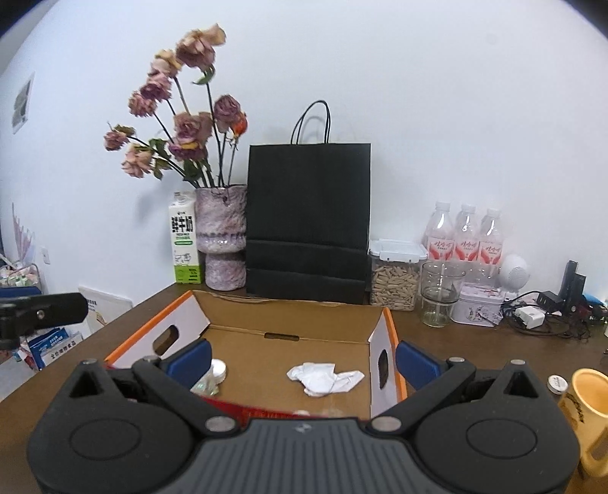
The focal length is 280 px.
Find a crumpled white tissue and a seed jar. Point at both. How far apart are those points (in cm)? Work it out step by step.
Crumpled white tissue: at (323, 380), depth ~ 33.7 cm
Seed jar: at (395, 274), depth ~ 53.8 cm
Gap across the image ~ 20.5 cm
Depth gap = 53.8 - 33.7 = 20.1 cm
Straight-line distance = sqrt(gap across the image**2 + depth gap**2) = sqrt(20.5**2 + 20.1**2) = 28.7 cm
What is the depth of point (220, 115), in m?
0.450
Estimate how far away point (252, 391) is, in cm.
34.2
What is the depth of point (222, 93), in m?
0.608
